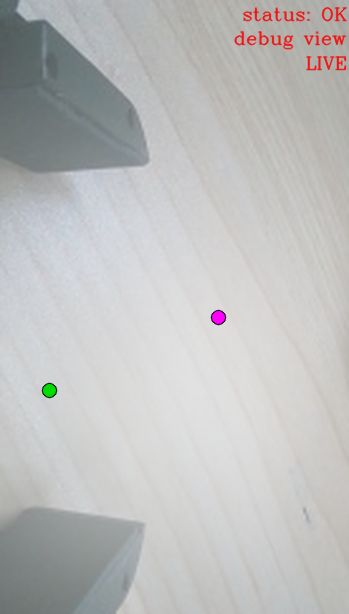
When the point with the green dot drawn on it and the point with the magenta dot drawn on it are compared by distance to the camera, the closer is the point with the green dot drawn on it.
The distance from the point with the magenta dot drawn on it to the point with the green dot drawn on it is 0.04 m.
